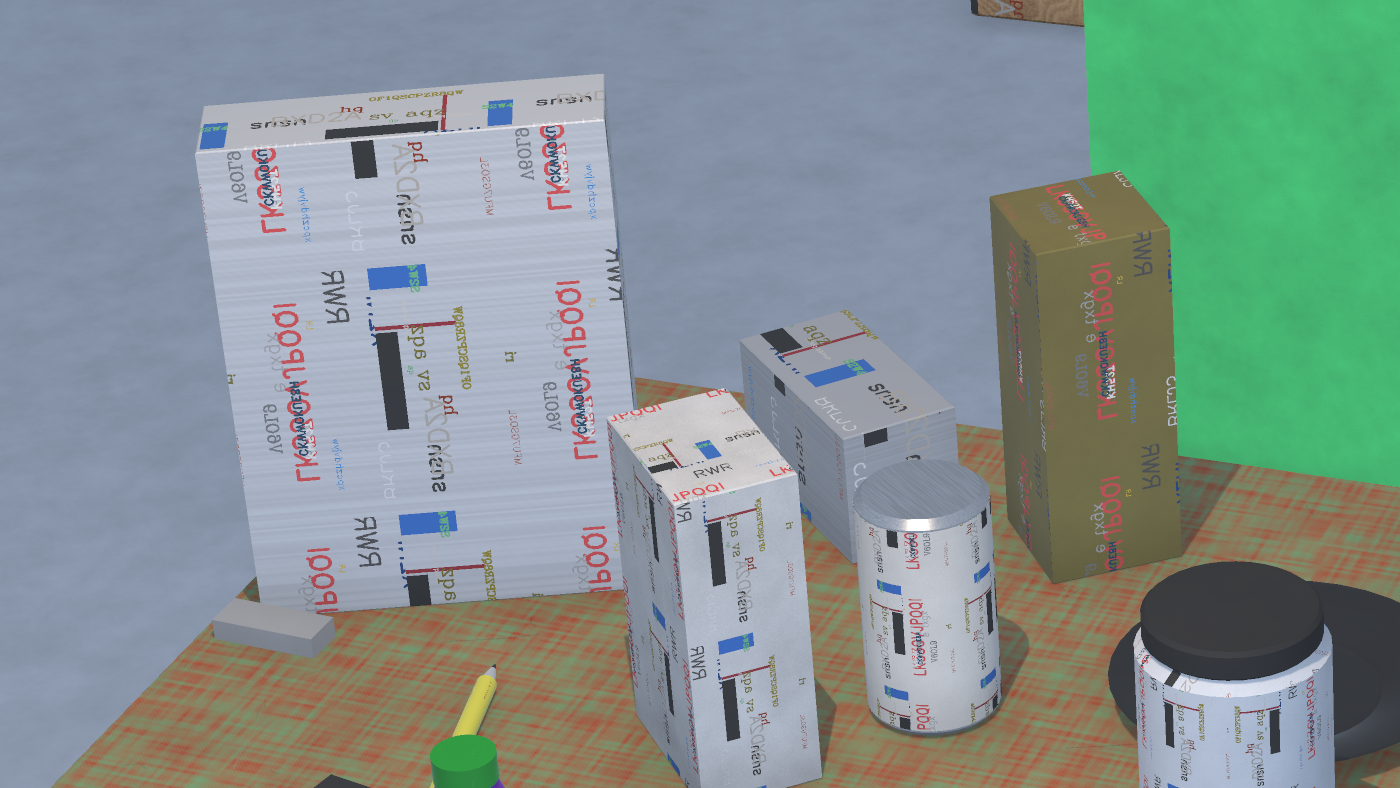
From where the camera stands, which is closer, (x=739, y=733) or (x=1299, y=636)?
(x=1299, y=636)

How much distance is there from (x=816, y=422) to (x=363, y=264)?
0.258 metres

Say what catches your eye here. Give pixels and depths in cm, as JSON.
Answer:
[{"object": "box", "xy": [715, 593], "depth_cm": 219.0}]

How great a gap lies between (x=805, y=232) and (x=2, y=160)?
82.8 cm

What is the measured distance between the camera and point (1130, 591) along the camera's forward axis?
2.387m

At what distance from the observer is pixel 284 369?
2362mm

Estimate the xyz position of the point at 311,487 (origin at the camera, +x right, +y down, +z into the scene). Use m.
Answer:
(-0.199, 0.048, 2.395)

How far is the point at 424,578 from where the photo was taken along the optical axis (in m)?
2.422

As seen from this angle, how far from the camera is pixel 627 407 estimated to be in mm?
2376

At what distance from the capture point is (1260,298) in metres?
3.725

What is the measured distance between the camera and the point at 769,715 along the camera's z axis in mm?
2231

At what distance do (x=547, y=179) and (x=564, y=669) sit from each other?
9.85 inches

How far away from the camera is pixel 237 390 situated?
7.767 ft

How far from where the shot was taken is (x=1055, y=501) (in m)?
2.376

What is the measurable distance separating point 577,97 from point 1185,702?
1.545 feet

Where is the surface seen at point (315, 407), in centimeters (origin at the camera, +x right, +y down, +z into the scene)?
(-19.5, 0.7, 237.3)

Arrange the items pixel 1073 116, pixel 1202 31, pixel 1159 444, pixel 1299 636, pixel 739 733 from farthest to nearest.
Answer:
pixel 1073 116
pixel 1202 31
pixel 1159 444
pixel 739 733
pixel 1299 636

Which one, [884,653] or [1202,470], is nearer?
[884,653]
